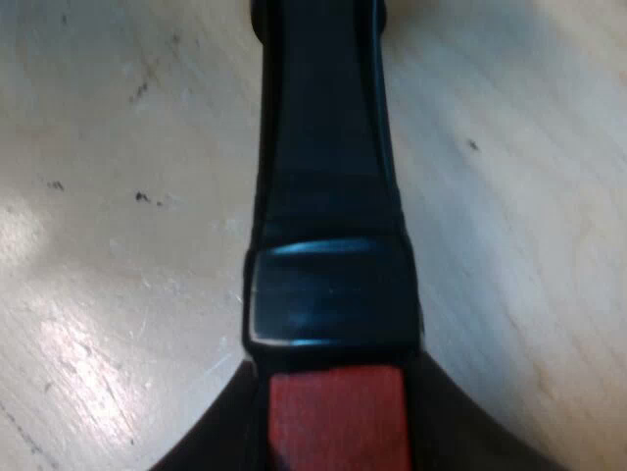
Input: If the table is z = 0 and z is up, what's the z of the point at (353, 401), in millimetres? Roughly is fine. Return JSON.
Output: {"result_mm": 85}
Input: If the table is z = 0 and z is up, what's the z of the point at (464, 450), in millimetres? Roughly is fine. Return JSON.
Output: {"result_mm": 93}
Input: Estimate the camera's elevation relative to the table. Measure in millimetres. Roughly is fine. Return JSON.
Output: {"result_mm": 171}
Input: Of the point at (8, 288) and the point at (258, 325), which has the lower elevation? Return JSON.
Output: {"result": "point at (8, 288)"}
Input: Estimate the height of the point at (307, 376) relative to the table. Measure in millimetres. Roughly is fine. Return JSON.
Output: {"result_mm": 86}
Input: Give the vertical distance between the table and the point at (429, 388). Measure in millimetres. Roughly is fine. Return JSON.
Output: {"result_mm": 82}
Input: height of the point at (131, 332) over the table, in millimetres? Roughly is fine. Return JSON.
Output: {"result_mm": 0}
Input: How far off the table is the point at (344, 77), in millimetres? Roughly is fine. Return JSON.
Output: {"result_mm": 82}
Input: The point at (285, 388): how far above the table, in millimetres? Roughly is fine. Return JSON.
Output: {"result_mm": 85}
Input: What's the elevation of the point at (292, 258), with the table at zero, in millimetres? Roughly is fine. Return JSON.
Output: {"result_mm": 86}
